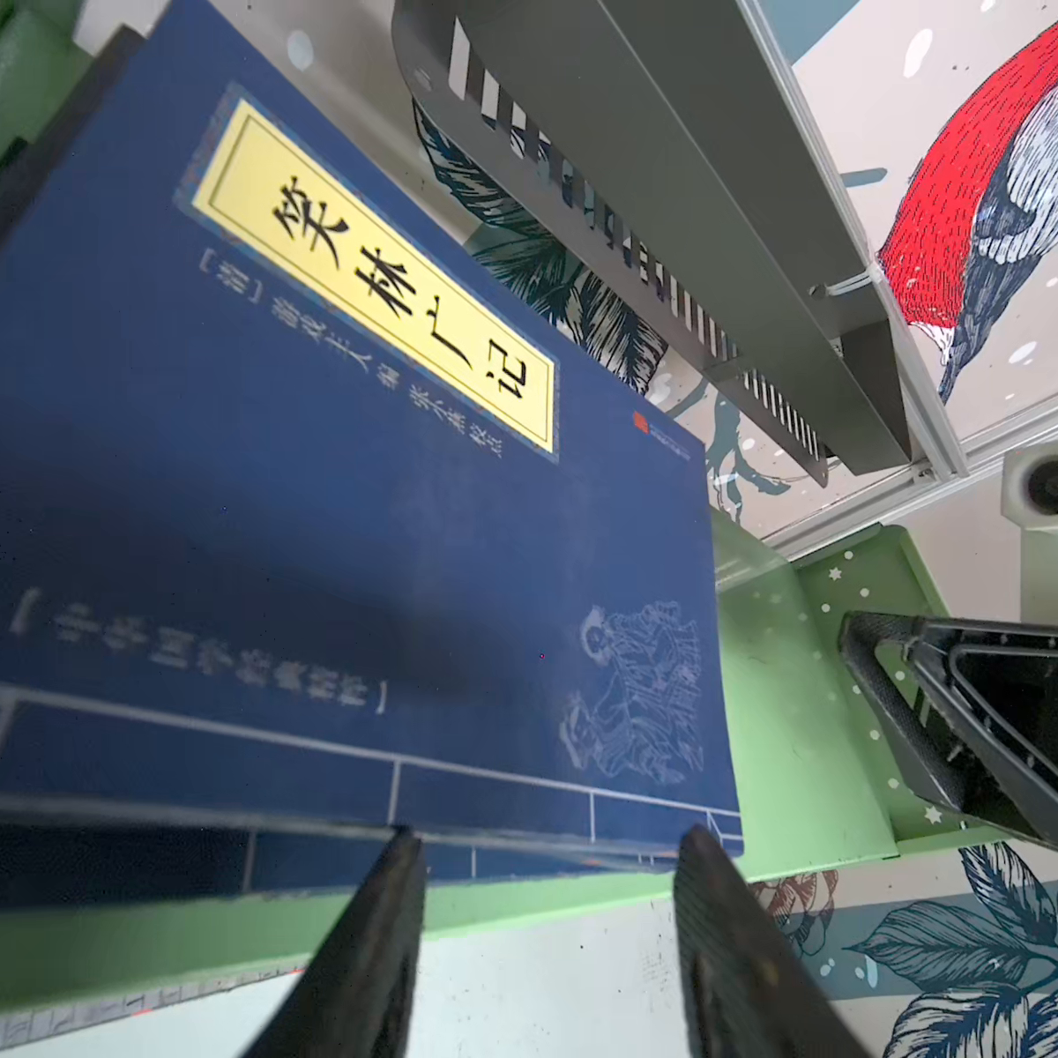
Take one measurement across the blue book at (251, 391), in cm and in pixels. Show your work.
True size ≈ 13.6 cm
Opposite edges: (218, 826), (276, 72)
Apparent size = √((276 − 218)² + (826 − 72)²) = 756 px
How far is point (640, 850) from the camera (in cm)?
13.8
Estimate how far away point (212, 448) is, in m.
0.094
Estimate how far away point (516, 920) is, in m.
0.144
